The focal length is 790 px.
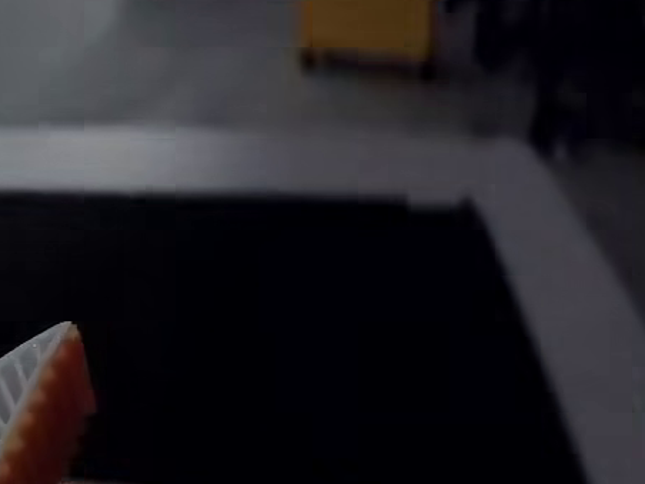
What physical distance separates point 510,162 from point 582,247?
0.218 metres

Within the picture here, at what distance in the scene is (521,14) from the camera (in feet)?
9.991

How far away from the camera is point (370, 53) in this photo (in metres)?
3.273

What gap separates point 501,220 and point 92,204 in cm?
45.0

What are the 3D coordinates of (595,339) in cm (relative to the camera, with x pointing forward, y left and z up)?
(64.4, -23.5, -8.5)

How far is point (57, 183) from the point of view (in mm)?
887

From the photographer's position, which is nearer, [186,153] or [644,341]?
[644,341]

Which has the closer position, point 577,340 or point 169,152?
point 577,340

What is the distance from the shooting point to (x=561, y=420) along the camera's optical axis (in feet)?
1.810

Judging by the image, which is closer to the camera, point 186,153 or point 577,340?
point 577,340

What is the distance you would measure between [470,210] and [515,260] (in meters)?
0.109

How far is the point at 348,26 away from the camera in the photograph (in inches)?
127.47

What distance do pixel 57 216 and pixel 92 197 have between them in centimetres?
5.5

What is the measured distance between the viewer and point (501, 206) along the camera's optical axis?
0.864m

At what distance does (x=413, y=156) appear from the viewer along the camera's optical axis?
97.4 centimetres

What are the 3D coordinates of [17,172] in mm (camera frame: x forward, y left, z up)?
(915, 385, 85)

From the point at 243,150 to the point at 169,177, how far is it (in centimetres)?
11.9

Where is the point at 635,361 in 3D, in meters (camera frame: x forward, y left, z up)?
(0.613, -0.262, -0.103)

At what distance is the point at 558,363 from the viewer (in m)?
0.616

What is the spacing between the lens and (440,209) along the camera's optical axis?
2.798ft

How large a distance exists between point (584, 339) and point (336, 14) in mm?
2793
